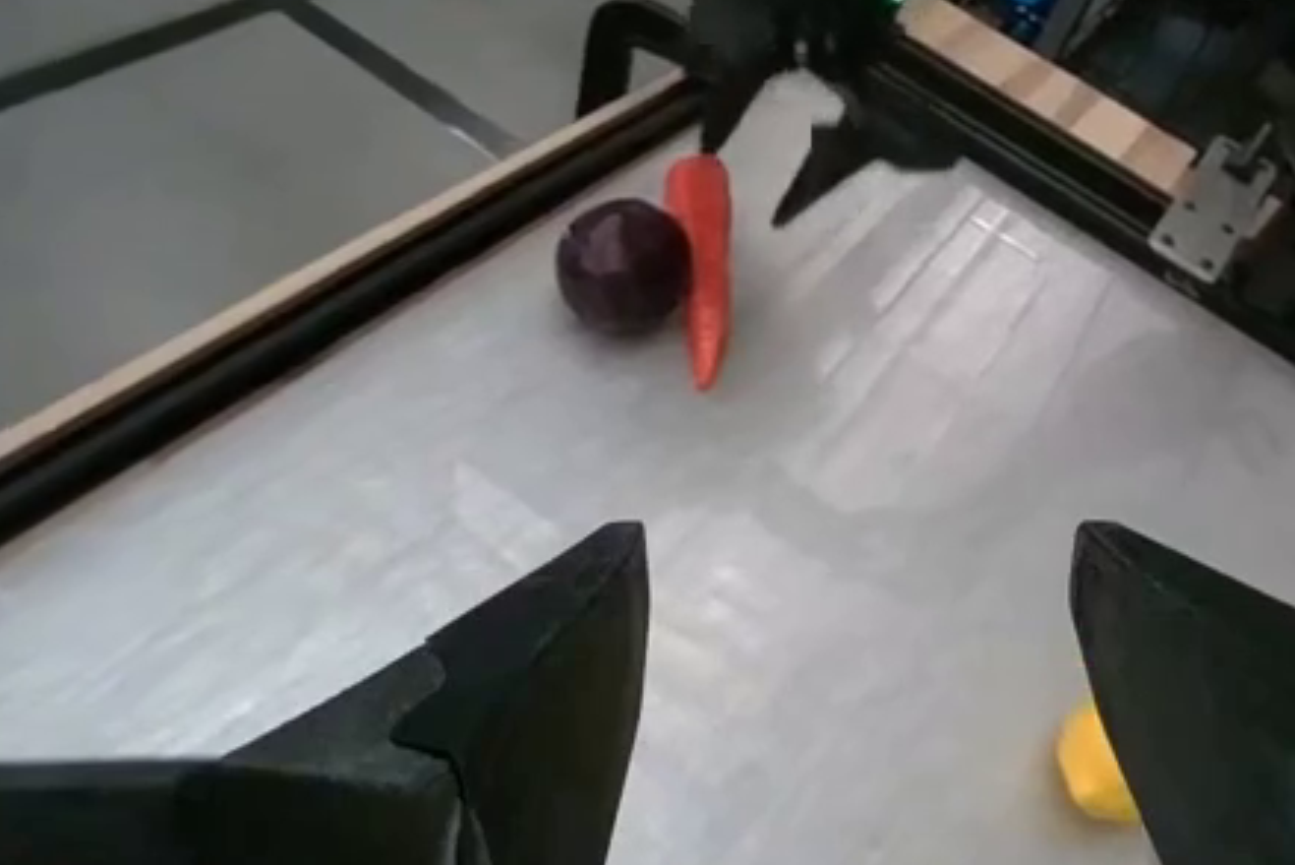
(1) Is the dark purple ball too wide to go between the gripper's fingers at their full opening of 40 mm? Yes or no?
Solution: yes
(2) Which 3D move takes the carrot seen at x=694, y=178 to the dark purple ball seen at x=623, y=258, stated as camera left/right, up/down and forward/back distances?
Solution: left 28 mm, then down 56 mm, then back 75 mm
